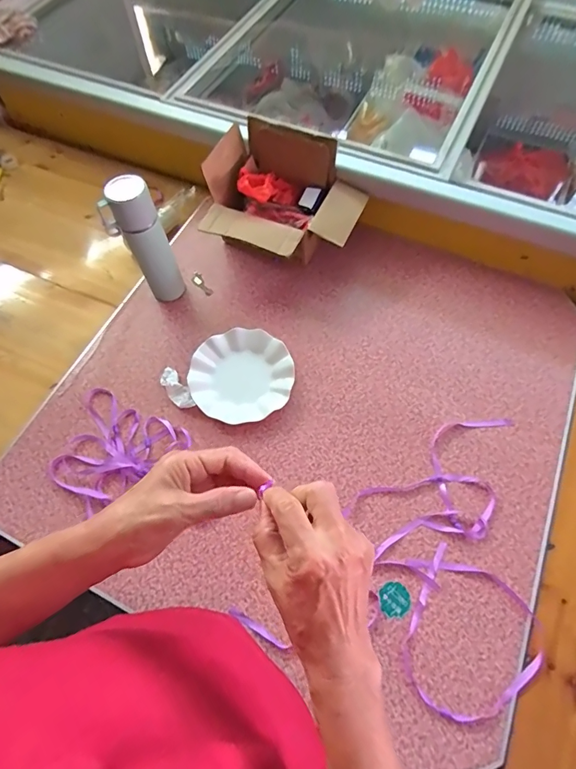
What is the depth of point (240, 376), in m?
0.73
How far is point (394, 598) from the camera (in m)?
0.59
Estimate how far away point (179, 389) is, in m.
0.73
